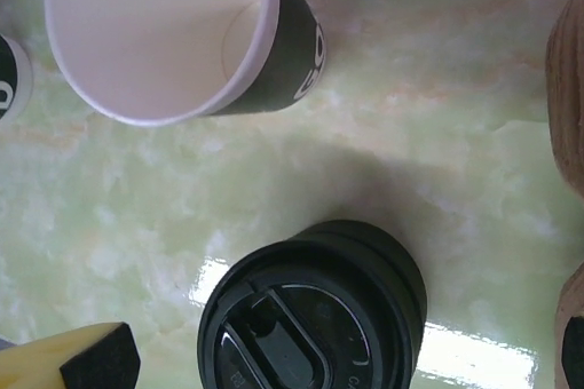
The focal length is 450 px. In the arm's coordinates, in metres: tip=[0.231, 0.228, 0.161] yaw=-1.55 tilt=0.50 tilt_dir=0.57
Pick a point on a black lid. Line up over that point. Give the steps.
Black lid: at (313, 323)
Spot straight below the gripper: (425, 229)
Offset right in the image ≈ -0.035 m
Offset up in the image ≈ -0.024 m
Image right, in the arm's axes = (cos(yaw), sin(yaw)) = (cos(-1.55), sin(-1.55)) = (0.021, -1.000)
Image up, in the arm's axes = (-sin(yaw), cos(yaw)) = (1.000, 0.021)
Move = offset right × image right + offset up × image up = -0.035 × (0.021, -1.000) + (-0.024) × (1.000, 0.021) = (-0.025, 0.034) m
New position = tip + move = (0.231, 0.228) + (-0.025, 0.034) = (0.206, 0.262) m
Distance to move = √((-0.025)² + 0.034²) = 0.042 m
Lined up before the move (within 0.02 m)? 0.042 ≥ 0.02, so no
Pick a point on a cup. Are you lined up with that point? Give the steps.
Cup: at (0, 63)
Spot straight below the gripper: (425, 229)
Offset right in the image ≈ -0.254 m
Offset up in the image ≈ 0.102 m
Image right, in the arm's axes = (cos(yaw), sin(yaw)) = (cos(-1.55), sin(-1.55)) = (0.021, -1.000)
Image up, in the arm's axes = (-sin(yaw), cos(yaw)) = (1.000, 0.021)
Move = offset right × image right + offset up × image up = -0.254 × (0.021, -1.000) + 0.102 × (1.000, 0.021) = (0.097, 0.256) m
New position = tip + move = (0.231, 0.228) + (0.097, 0.256) = (0.328, 0.484) m
Distance to move = √(0.097² + 0.256²) = 0.274 m
Lined up (within 0.02 m)? 0.274 ≥ 0.02, so no
